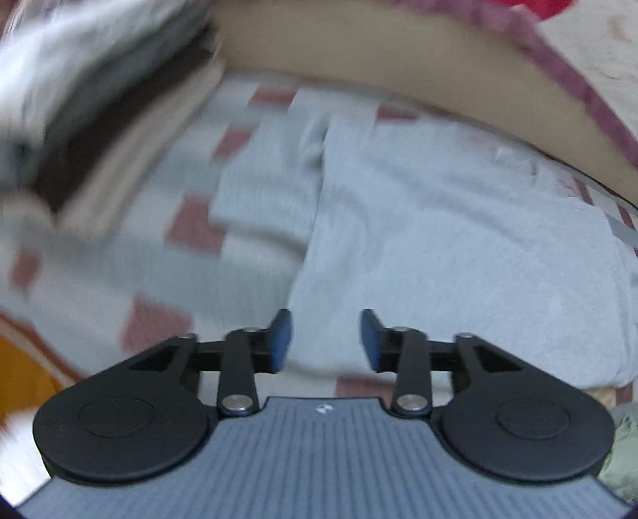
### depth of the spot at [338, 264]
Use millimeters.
303 millimeters

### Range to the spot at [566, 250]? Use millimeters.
371 millimeters

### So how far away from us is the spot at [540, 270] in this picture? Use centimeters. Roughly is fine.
34 centimeters

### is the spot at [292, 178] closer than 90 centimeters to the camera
yes

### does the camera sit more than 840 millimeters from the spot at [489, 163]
no

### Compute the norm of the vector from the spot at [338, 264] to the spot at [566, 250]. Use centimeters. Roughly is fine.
39 centimeters

